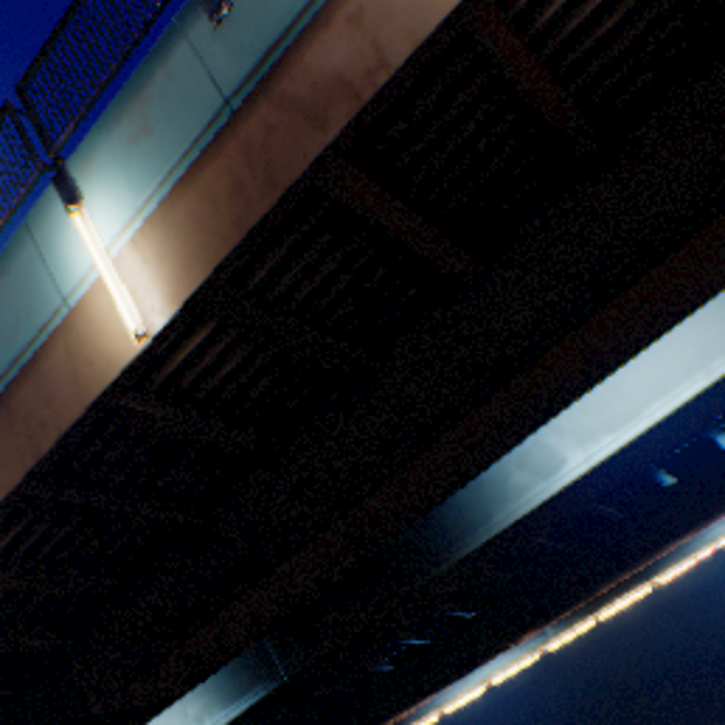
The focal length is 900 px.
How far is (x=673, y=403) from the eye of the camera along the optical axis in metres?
15.4

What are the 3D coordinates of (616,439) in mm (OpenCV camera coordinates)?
(4208, 1435, 15764)

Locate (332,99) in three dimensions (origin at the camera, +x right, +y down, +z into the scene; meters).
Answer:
(-0.33, -2.24, 8.79)

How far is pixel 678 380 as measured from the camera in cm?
1550

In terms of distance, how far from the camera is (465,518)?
1680cm

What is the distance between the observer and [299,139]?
8.91 meters

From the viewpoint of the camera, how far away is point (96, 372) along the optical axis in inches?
386

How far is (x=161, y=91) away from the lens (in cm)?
994

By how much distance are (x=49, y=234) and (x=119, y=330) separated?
5.54 feet

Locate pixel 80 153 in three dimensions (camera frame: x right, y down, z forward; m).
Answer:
(-3.20, -2.24, 10.47)

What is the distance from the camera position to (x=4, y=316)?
10732mm

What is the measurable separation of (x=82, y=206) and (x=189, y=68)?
1.85 meters

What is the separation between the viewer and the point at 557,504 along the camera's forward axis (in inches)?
662

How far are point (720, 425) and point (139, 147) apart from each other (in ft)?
62.9

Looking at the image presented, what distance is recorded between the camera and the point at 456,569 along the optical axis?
17.1 meters
